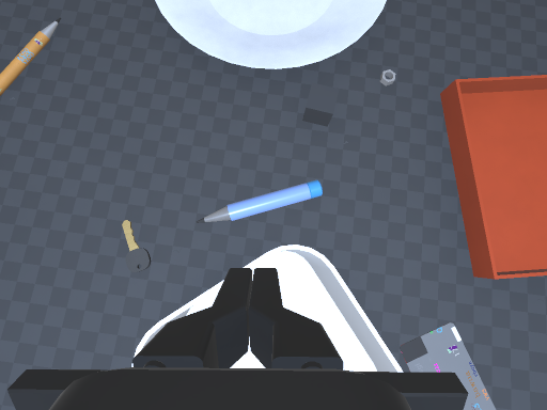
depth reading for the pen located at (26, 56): 28.0 centimeters.
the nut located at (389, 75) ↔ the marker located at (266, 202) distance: 18.7 centimeters.
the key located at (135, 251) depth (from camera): 25.4 centimeters.
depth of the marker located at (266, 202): 25.2 centimeters.
